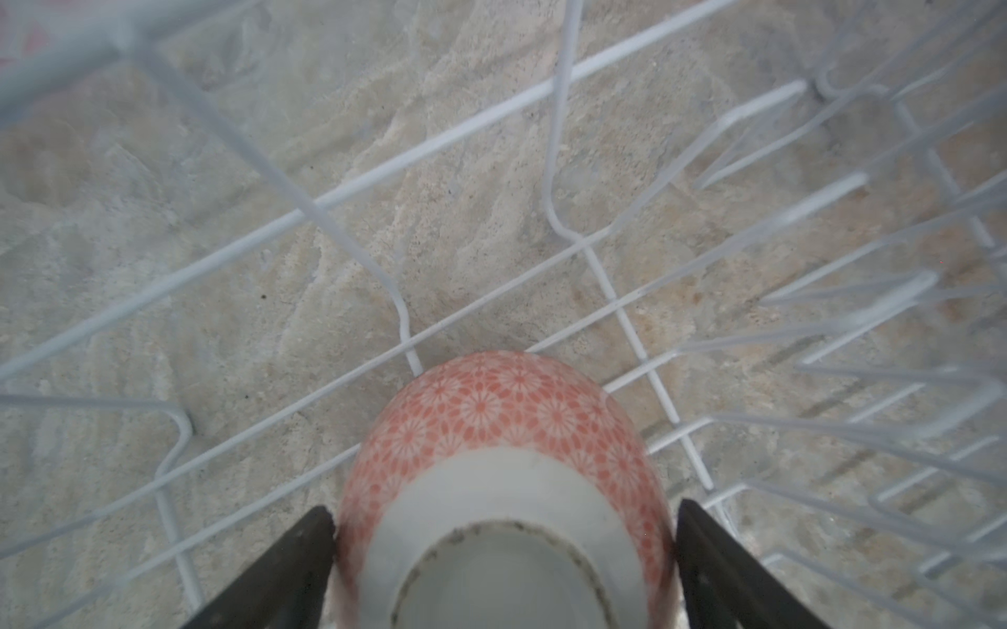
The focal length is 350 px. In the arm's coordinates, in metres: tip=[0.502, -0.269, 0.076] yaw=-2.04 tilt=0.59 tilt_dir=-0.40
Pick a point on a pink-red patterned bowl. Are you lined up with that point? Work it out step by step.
Pink-red patterned bowl: at (505, 520)
Spot straight below the gripper: (492, 526)
Offset right in the picture ≈ 0.004 m
Offset up in the picture ≈ 0.012 m
Picture right, in the arm's axes = (cos(yaw), sin(yaw)) = (cos(-2.04), sin(-2.04)) = (-0.452, -0.892)
Picture up, in the arm's axes = (-sin(yaw), cos(yaw)) = (0.892, -0.452)
Move = offset right * picture right + offset up * picture up = 0.004 * (-0.452, -0.892) + 0.012 * (0.892, -0.452) = (0.009, -0.009) m
Target = tip + move = (0.502, -0.269) + (0.009, -0.009) = (0.511, -0.278) m
Distance to move = sqrt(0.009^2 + (-0.009)^2) = 0.013 m
Lined up (within 0.02 m)? 0.013 < 0.02, so yes
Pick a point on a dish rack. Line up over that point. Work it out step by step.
Dish rack: at (124, 35)
Spot straight below the gripper: (492, 526)
Offset right in the picture ≈ -0.054 m
Offset up in the picture ≈ 0.087 m
Picture right, in the arm's axes = (cos(yaw), sin(yaw)) = (cos(-2.04), sin(-2.04)) = (-0.452, -0.892)
Picture up, in the arm's axes = (-sin(yaw), cos(yaw)) = (0.892, -0.452)
Move = offset right * picture right + offset up * picture up = -0.054 * (-0.452, -0.892) + 0.087 * (0.892, -0.452) = (0.102, 0.009) m
Target = tip + move = (0.502, -0.269) + (0.102, 0.009) = (0.604, -0.260) m
Distance to move = sqrt(0.102^2 + 0.009^2) = 0.102 m
Already lined up (within 0.02 m)? 0.102 >= 0.02, so no
